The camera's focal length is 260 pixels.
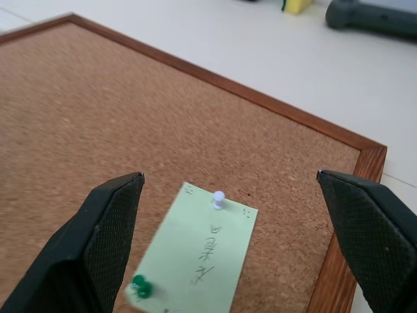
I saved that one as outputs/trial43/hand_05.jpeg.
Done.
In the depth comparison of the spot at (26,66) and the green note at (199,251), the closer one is the green note at (199,251).
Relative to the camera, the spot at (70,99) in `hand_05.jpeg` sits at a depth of 22.1 cm.
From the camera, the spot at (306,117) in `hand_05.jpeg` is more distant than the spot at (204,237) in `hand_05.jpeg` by 8.1 cm.
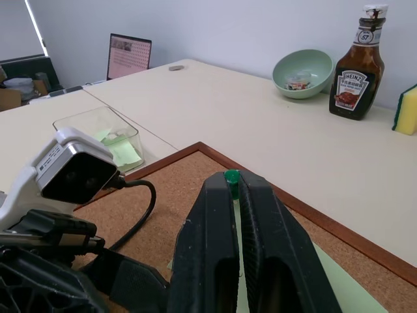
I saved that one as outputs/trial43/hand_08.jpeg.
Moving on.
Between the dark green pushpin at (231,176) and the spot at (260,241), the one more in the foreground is the spot at (260,241).
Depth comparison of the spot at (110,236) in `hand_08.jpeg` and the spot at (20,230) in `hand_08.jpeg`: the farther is the spot at (110,236) in `hand_08.jpeg`.
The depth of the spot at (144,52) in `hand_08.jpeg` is 102.1 cm.
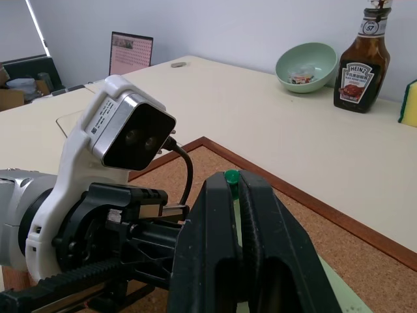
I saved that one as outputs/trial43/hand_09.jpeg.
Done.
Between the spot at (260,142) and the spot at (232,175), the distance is 34.1 cm.
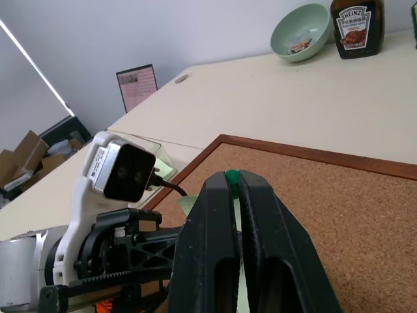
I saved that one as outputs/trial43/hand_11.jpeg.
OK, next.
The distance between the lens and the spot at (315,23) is 55.2 cm.
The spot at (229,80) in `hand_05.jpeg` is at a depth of 25.9 cm.
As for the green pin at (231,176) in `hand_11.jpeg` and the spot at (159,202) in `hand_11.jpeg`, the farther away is the spot at (159,202) in `hand_11.jpeg`.
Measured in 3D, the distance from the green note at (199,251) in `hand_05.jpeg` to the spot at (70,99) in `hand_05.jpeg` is 17.2 cm.
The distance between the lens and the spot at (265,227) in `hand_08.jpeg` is 6.4 cm.
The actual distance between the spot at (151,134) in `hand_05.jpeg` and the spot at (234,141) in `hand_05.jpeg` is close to 6.5 cm.
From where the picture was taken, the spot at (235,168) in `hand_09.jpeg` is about 35.2 cm away.
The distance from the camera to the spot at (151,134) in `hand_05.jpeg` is 20.2 cm.
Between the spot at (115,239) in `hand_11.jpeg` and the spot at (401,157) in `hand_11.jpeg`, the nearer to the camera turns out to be the spot at (115,239) in `hand_11.jpeg`.
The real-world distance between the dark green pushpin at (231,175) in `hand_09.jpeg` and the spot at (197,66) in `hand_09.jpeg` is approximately 79.7 cm.
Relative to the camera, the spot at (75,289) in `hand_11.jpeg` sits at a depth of 12.3 cm.
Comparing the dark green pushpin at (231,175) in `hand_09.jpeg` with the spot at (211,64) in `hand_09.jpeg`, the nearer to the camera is the dark green pushpin at (231,175) in `hand_09.jpeg`.
